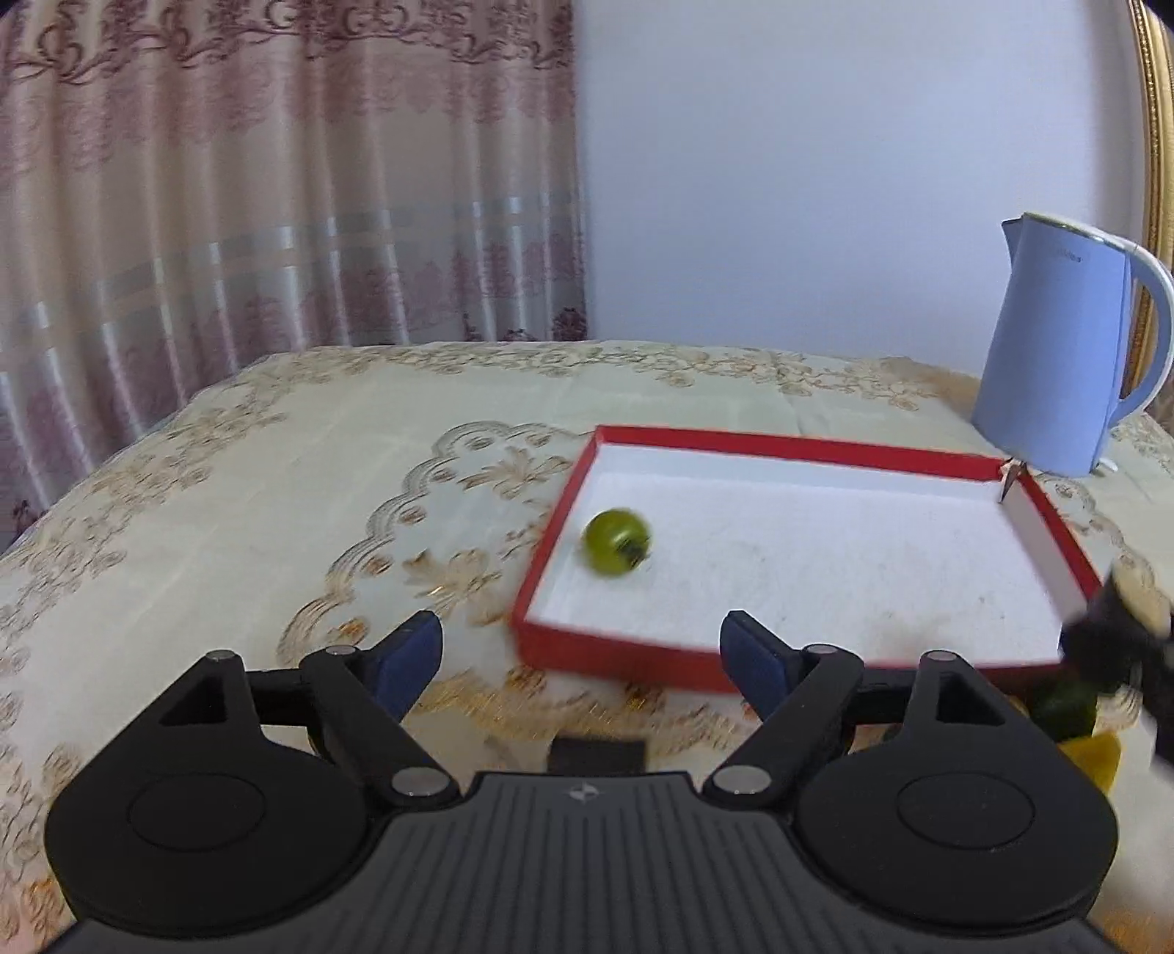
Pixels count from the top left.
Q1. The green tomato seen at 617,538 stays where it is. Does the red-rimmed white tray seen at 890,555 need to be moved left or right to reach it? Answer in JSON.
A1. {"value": "left"}

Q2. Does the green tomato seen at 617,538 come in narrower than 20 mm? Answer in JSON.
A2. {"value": false}

